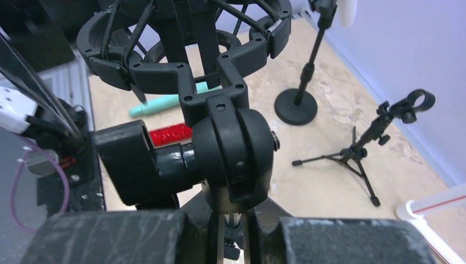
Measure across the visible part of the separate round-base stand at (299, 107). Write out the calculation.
Actual size ~ 10.7 cm
Edge pixels: (275, 100), (316, 113)
Size in the image = sqrt((316 - 275)**2 + (113 - 100)**2) = 43 px
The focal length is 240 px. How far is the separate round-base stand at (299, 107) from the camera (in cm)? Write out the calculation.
Distance from the camera = focal length * actual size / size in the image = 240 * 10.7 / 43 = 59.7 cm
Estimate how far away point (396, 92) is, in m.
0.599
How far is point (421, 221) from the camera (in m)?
0.455
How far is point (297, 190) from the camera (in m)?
0.516
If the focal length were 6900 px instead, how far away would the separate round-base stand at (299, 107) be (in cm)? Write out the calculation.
Distance from the camera = focal length * actual size / size in the image = 6900 * 10.7 / 43 = 1717.0 cm
